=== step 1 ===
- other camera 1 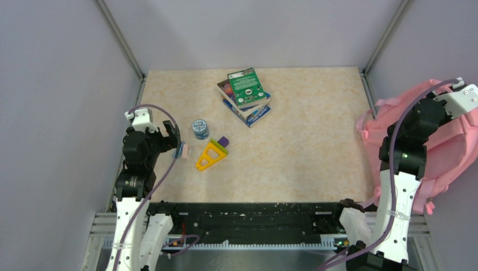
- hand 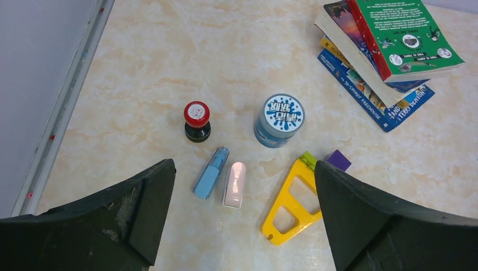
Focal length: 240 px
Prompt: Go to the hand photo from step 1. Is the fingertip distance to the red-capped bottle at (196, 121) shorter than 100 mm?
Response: No.

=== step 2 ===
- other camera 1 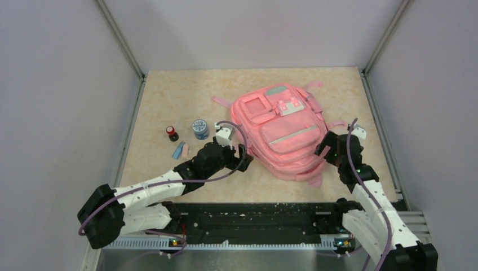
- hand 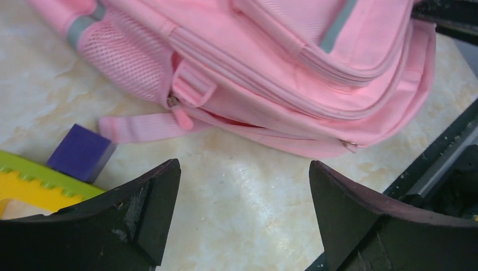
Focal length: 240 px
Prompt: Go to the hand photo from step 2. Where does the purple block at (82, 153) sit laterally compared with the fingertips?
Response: Left by 131 mm.

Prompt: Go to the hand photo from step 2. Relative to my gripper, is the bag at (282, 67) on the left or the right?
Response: Right.

